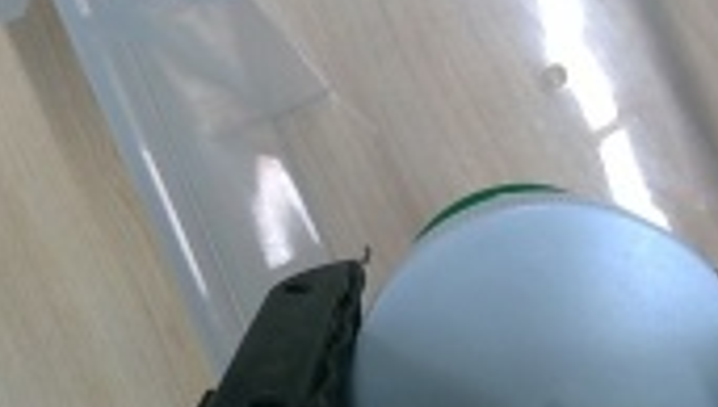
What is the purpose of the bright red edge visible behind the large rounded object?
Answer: The edge is green, not red.
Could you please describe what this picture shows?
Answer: The picture shows a black gripper finger beside a large, smooth, pale blue-white rounded object with a green edge behind it, above clear, shiny plastic and a light wood-grain surface.
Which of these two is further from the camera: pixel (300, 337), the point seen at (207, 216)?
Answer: the point seen at (207, 216)
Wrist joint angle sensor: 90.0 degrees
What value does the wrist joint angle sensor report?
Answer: The wrist joint angle sensor reports 90.0 degrees.
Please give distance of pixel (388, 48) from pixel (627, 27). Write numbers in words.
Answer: six centimetres
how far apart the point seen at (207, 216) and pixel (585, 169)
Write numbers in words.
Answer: nine centimetres
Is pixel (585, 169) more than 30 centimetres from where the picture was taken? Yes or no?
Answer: no
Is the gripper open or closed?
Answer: Unclear; only one finger is plainly visible.
